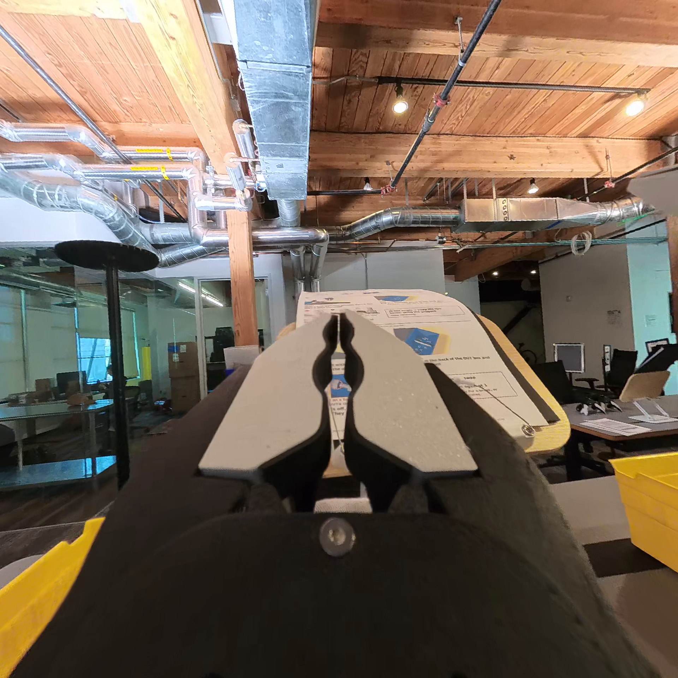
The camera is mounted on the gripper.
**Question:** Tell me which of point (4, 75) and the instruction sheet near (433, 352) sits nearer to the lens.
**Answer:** the instruction sheet near (433, 352)

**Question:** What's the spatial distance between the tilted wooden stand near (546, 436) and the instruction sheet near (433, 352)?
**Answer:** about 15.7 cm

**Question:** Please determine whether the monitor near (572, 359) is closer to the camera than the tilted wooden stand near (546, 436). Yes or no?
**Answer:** no

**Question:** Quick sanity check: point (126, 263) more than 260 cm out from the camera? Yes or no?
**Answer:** no

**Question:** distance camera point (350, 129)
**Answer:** about 276.6 cm

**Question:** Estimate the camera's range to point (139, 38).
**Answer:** about 185.8 cm

